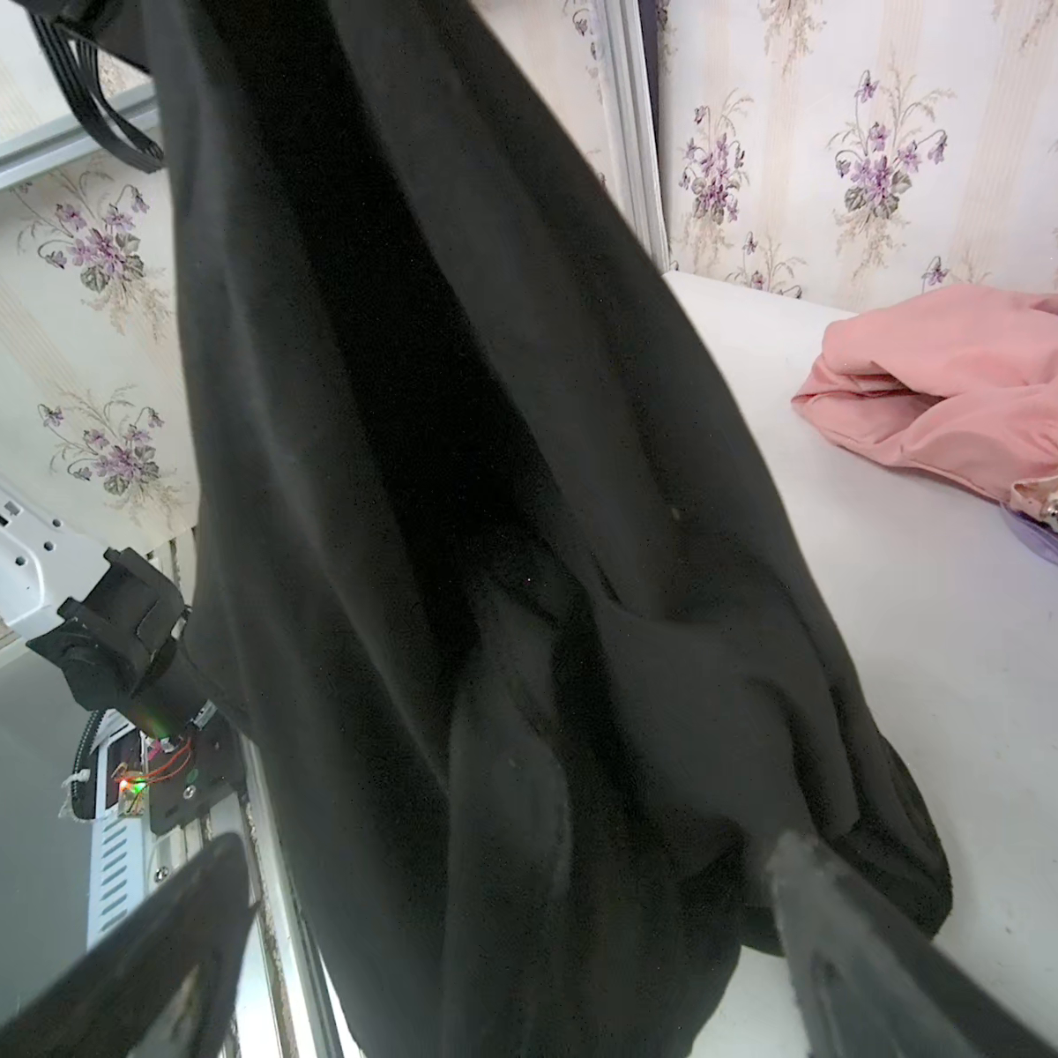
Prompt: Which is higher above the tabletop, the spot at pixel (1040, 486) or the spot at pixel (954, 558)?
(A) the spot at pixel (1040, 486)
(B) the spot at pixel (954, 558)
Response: A

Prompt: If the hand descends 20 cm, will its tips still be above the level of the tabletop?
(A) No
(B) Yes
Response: B

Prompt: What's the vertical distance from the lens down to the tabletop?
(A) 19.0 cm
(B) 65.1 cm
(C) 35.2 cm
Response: C

